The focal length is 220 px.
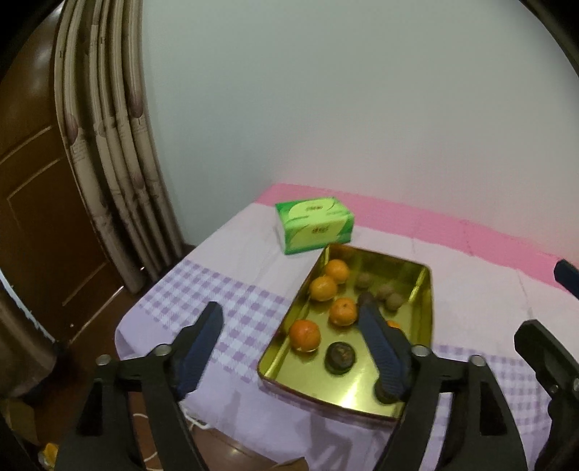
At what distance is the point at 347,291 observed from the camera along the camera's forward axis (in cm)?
33.5

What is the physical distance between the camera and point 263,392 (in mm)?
218

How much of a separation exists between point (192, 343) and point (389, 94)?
0.572 metres

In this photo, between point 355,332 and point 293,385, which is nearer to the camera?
point 293,385

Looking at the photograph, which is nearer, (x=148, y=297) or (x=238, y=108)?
(x=148, y=297)

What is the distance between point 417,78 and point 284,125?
38.0 cm

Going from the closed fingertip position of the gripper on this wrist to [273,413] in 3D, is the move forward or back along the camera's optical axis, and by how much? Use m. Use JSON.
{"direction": "forward", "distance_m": 0.067}

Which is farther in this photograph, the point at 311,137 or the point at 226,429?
the point at 311,137

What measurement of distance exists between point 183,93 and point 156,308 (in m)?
0.752

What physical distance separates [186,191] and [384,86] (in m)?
0.884

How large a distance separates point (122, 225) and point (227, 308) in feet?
2.891

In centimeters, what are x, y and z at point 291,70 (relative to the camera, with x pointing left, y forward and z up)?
(-0.2, 45.1, 45.7)

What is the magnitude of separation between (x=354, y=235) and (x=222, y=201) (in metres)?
0.592

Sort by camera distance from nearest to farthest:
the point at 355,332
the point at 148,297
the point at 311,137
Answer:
the point at 355,332, the point at 148,297, the point at 311,137

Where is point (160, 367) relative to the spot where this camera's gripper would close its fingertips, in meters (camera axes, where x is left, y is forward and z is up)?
(0.047, -0.069, -0.009)

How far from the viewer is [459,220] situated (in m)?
0.478

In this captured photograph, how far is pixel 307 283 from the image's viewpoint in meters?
0.303

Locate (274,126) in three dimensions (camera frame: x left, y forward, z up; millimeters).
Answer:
(47, 576, 343)

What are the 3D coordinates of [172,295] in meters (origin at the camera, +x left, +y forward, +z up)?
(0.203, 0.338, -0.086)

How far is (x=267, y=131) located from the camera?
594mm

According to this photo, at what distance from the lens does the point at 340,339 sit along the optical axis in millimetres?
270

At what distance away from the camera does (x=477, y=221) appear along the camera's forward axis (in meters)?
0.449

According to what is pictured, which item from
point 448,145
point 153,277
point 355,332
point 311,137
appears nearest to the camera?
point 355,332

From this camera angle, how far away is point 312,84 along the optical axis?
458 millimetres

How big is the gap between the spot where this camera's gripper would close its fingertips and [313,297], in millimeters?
189

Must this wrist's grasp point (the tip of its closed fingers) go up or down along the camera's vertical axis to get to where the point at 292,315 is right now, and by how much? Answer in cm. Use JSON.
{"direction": "down", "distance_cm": 5.2}

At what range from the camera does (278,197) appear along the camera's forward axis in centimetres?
60.7
